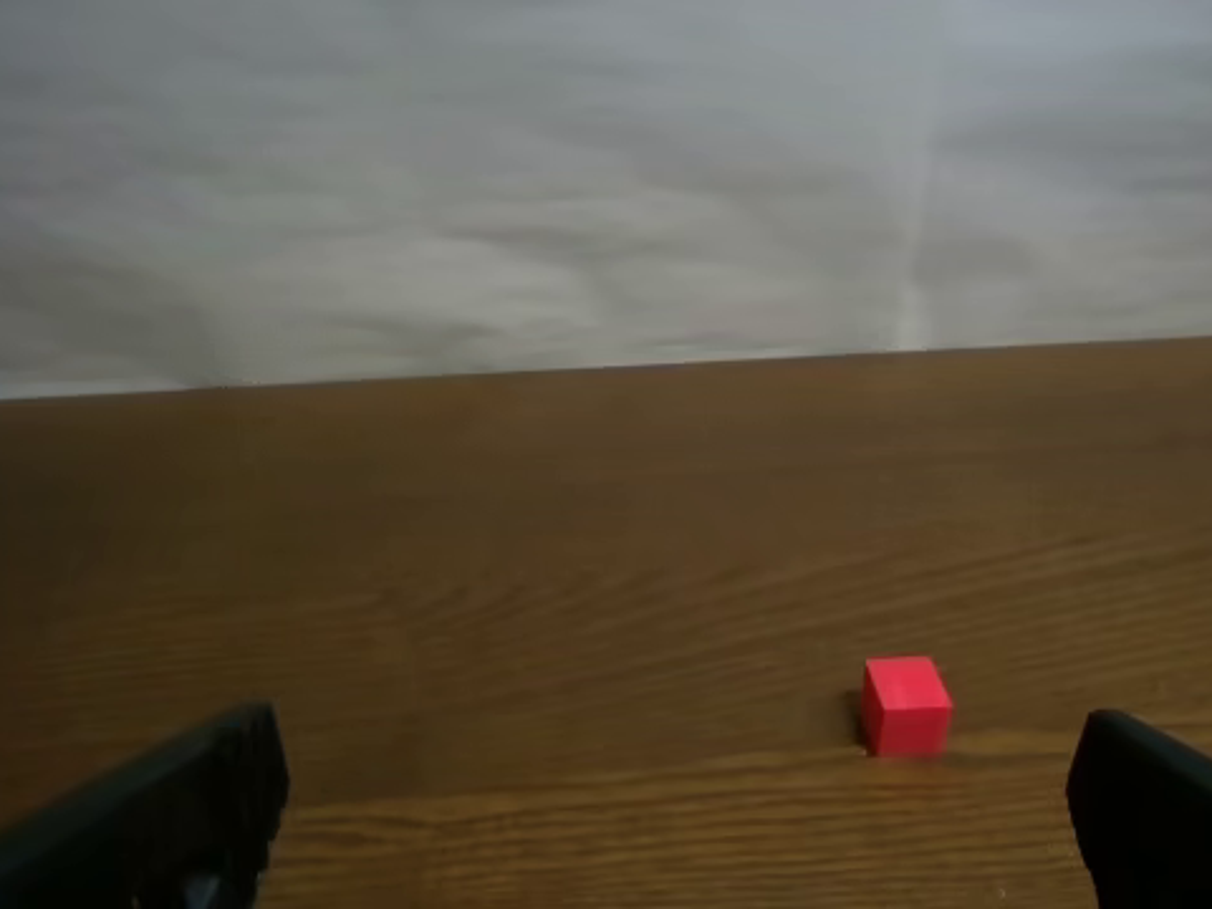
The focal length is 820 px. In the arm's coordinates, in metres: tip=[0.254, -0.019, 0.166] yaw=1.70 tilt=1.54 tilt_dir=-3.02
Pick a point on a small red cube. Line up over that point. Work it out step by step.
Small red cube: pixel (905, 695)
Spot straight below the gripper: below the picture
Gap right in the picture ≈ 0.079 m
Gap up in the picture ≈ 0.165 m
Picture right, in the arm's axes = (cos(yaw), sin(yaw)) = (cos(1.70), sin(1.70)) = (-0.129, 0.992)
Picture up, in the arm's axes = (-sin(yaw), cos(yaw)) = (-0.992, -0.129)
Move = gap right · picture right + gap up · picture up = 0.079 · (-0.129, 0.992) + 0.165 · (-0.992, -0.129) = (-0.174, 0.057) m
Goal = tip + move = (0.254, -0.019) + (-0.174, 0.057) = (0.080, 0.038) m
Length of the move = √((-0.174)² + 0.057²) = 0.183 m
Lined up to begin with (within 0.02 m)? 0.183 ≥ 0.02, so no
